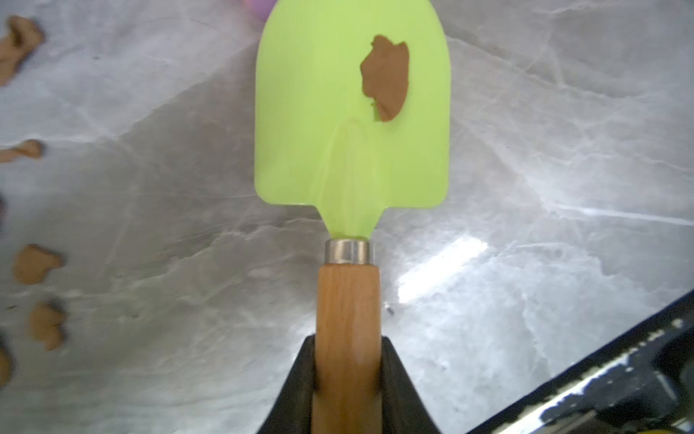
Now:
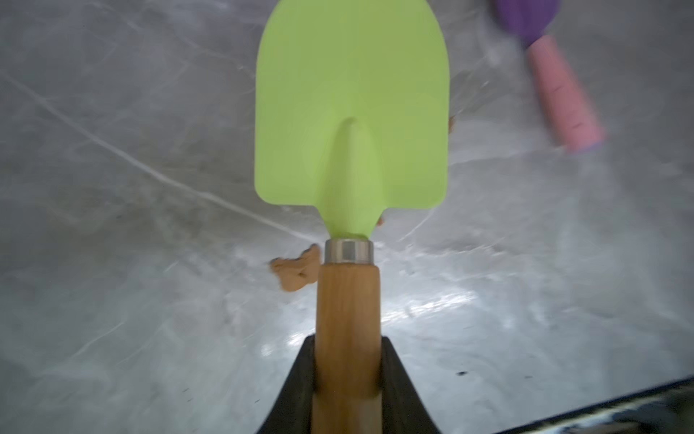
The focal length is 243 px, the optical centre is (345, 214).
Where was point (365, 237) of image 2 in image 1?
moved
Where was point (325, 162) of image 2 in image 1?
moved
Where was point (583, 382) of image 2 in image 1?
[477, 377]
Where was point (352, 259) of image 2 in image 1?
moved
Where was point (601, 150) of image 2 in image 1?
out of view
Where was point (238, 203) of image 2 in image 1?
out of view
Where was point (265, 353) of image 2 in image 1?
out of view
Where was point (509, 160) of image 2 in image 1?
[214, 79]
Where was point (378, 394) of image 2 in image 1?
on the gripper
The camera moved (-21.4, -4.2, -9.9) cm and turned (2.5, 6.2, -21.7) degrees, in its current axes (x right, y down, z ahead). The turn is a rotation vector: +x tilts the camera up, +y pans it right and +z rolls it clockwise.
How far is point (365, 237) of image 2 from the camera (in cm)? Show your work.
Same point in image 1: it moved, so can't triangulate
Estimated depth ≈ 9.1 cm
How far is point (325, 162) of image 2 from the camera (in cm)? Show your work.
Same point in image 1: it moved, so can't triangulate
Estimated depth ≈ 9.6 cm
